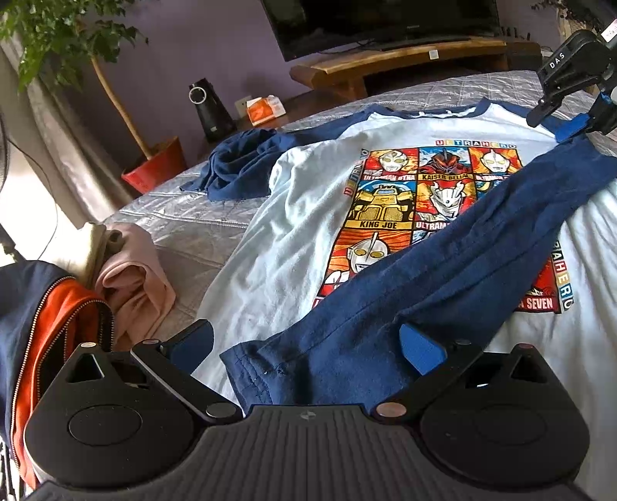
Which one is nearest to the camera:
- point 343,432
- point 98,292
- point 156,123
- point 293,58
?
point 343,432

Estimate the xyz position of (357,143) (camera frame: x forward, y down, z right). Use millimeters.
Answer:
(248, -111, 52)

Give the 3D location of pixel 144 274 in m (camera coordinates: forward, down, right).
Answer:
(0.197, 0.020, -0.142)

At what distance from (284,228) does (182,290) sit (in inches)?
4.22

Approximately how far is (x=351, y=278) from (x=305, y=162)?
133 mm

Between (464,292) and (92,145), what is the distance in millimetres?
1166

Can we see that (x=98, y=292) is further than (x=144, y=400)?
Yes

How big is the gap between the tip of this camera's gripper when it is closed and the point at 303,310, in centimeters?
2.6

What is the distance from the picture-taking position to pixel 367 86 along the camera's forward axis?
752 mm

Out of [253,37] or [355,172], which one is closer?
[355,172]

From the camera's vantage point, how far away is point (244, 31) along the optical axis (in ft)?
2.83

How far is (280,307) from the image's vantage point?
0.17 metres

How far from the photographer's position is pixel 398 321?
4.78 inches

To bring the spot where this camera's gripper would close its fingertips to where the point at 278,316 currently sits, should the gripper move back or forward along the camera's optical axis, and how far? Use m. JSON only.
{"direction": "forward", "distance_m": 0.030}

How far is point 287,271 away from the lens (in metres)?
0.18

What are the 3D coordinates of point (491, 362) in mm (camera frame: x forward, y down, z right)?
(69, 39, 65)

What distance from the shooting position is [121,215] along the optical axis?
401 mm

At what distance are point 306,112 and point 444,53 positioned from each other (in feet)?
1.98

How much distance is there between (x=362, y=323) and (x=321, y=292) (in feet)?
0.13

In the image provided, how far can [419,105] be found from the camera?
1.019 ft

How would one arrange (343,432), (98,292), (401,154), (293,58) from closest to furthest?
(343,432) → (98,292) → (401,154) → (293,58)

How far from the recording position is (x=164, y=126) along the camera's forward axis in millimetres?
1046

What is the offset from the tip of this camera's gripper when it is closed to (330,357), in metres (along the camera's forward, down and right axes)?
(-0.005, 0.019, 0.013)

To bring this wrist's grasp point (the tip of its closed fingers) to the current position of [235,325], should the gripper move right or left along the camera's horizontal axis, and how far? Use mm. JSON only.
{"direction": "left", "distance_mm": 47}

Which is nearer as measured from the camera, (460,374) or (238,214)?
(460,374)

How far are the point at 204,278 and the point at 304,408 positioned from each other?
0.18m

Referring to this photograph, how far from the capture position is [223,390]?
0.442ft
